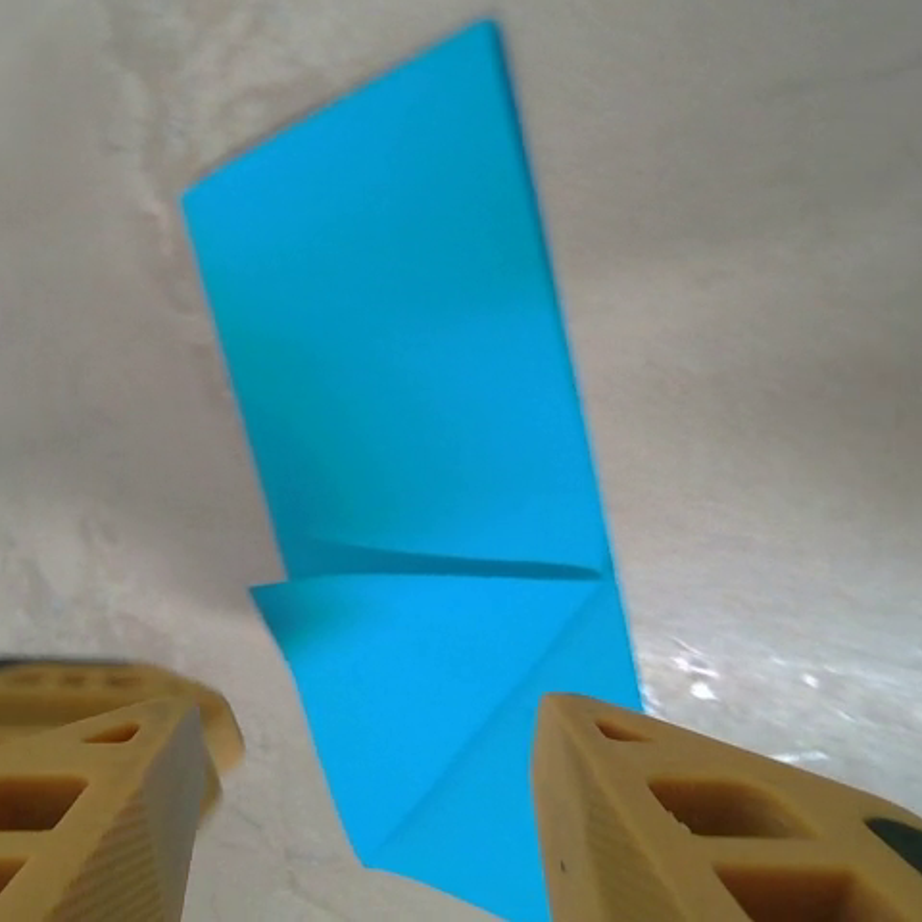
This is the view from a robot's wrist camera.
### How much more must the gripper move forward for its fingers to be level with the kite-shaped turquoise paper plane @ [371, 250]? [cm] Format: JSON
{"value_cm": 10}

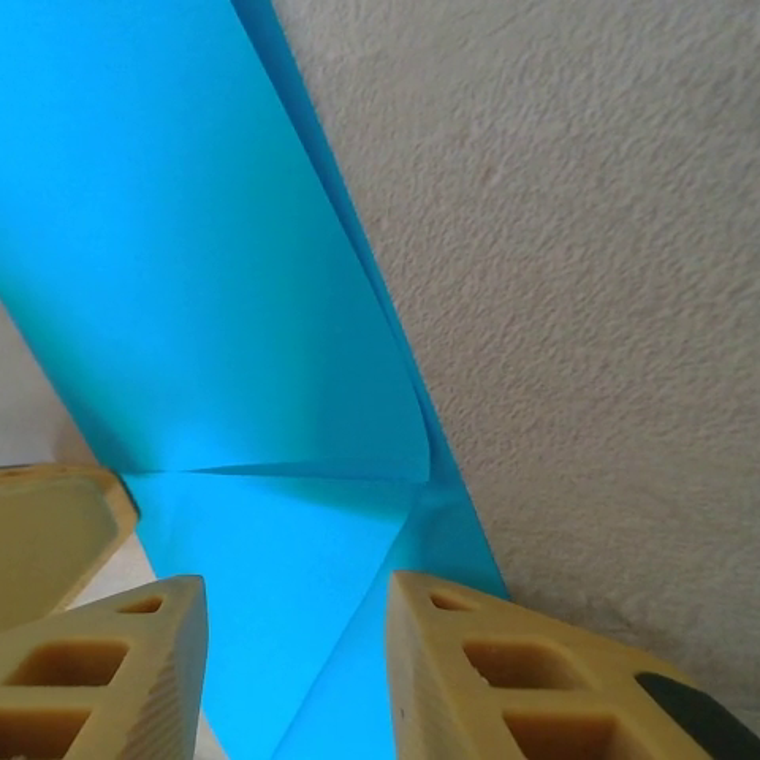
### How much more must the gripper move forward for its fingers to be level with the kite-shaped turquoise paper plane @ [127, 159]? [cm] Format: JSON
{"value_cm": 3}

